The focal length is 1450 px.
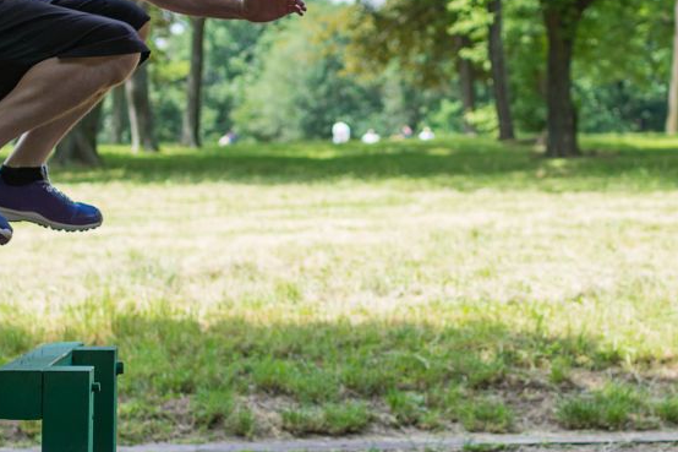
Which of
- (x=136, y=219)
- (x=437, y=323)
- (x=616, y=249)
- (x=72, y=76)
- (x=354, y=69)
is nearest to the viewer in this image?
(x=72, y=76)

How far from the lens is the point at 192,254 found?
13.4m

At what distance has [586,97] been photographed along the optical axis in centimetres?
7464

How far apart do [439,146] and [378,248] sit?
2519 cm

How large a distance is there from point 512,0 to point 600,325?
25.1m

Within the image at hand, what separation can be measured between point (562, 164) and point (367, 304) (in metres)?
16.1

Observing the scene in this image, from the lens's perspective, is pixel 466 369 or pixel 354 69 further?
pixel 354 69

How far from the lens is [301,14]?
15.1 feet

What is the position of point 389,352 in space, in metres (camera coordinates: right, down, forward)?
(0.34, 0.83, 9.52)

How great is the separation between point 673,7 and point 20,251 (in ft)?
127

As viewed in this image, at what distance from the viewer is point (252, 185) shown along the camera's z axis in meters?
22.8

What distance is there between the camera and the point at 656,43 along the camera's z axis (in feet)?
185

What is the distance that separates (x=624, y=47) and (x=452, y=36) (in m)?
5.58

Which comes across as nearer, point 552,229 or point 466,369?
point 466,369

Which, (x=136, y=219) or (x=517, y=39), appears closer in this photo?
(x=136, y=219)

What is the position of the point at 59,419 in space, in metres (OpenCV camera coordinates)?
(-0.82, 0.56, 4.31)

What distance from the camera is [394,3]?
4491 cm

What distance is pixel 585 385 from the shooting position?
9.06 metres

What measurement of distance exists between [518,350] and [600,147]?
24482 millimetres

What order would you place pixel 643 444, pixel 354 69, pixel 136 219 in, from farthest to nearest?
pixel 354 69 → pixel 136 219 → pixel 643 444

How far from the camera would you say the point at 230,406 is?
27.9 feet

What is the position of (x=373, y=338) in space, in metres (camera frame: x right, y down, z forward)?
(0.24, 0.76, 9.80)

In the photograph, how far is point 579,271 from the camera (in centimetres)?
1215
